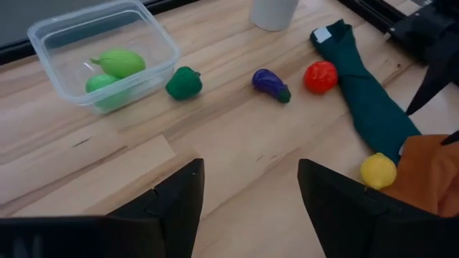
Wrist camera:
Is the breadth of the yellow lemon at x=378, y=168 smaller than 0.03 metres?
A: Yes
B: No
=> B
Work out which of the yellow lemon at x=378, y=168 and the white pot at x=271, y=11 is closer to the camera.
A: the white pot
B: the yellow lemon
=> B
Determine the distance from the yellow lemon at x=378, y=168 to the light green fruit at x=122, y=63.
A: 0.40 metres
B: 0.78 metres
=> A
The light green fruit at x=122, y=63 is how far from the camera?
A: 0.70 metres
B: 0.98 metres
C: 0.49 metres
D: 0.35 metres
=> D
